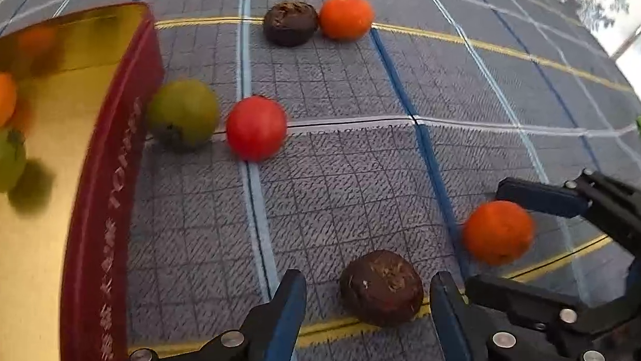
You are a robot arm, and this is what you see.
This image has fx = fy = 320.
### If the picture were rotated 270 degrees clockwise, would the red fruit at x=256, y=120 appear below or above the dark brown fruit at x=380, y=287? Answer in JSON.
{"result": "below"}

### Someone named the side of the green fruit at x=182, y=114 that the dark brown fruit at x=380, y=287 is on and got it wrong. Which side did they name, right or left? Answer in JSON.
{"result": "left"}

